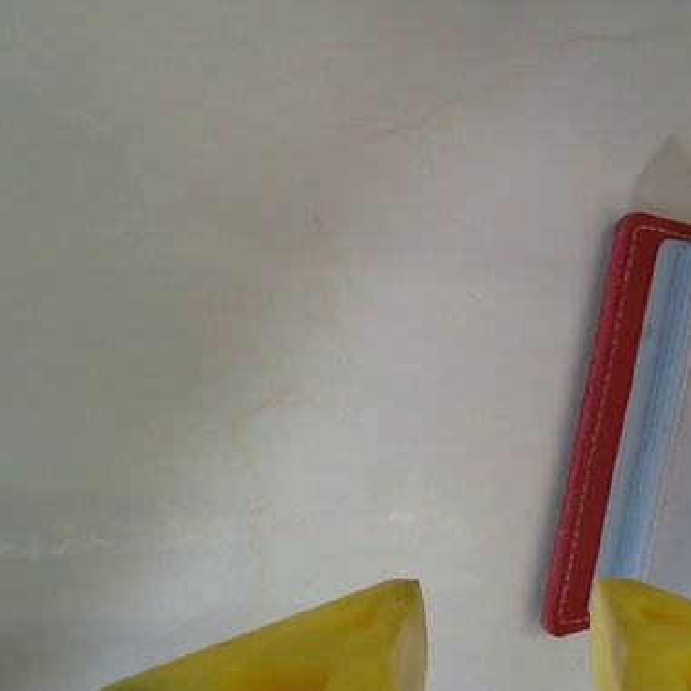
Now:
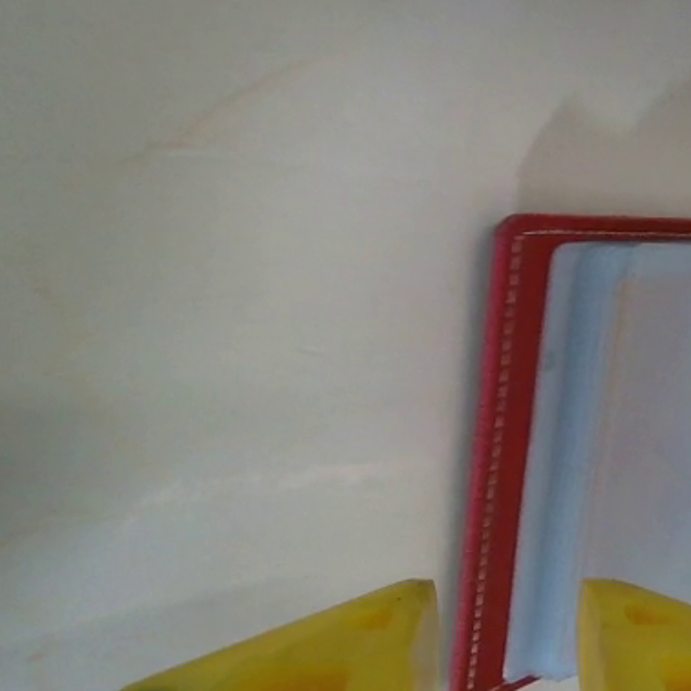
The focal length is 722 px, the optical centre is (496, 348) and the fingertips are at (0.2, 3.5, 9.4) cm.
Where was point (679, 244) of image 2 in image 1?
out of view
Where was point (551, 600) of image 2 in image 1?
[632, 543]
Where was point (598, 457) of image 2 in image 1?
[679, 420]
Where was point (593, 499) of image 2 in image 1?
[672, 457]
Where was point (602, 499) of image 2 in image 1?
[679, 458]
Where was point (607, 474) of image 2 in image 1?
[685, 437]
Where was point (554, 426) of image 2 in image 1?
[647, 388]
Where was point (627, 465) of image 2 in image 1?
out of view
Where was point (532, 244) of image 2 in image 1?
[644, 236]
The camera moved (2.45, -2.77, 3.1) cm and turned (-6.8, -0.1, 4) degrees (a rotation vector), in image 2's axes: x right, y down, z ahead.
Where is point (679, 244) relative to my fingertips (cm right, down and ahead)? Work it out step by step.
Same point in image 1: out of view, so can't triangulate
Depth ≈ 13.8 cm
Right of the camera = (x - centre x) · depth / focal length = (679 - 496) · 13.8 / 722 = 3.5 cm
Down from the camera = (y - centre y) · depth / focal length = (244 - 348) · 13.8 / 722 = -2.0 cm
From the fingertips = (right, down, depth) - fingertips = (3.5, -2.0, 13.8) - (0.2, 3.5, 9.4) = (3.3, -5.5, 4.4) cm
Would the fingertips close on that exact spot? no
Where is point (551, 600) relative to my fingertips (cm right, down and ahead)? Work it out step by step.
Same point in image 1: (632, 543)
Lens distortion: small
Corrected for the turn = (632, 543) rotated by (6.8, 0.1, -4) degrees = (640, 444)
Parallax in y = 444 - 600 = -156 px
Pixels from centre = 444 - 348 = 96 px
Depth = (focal length · move down - pixels from centre · move ahead) / parallax = (722 · (-2.77) - 96 · 3.1) / (-156) = (-1999.94 - 297.6) / (-156) = -2297.54 / (-156) = 14.7 cm
Right of the camera = (x - centre x) · depth / focal length = (551 - 496) · 14.7 / 722 = 1.1 cm
Down from the camera = (y - centre y) · depth / focal length = (600 - 348) · 14.7 / 722 = 5.1 cm
From the fingertips = (right, down, depth) - fingertips = (1.1, 5.1, 14.7) - (0.2, 3.5, 9.4) = (0.9, 1.6, 5.3) cm
Would the fingertips close on that exact spot? no
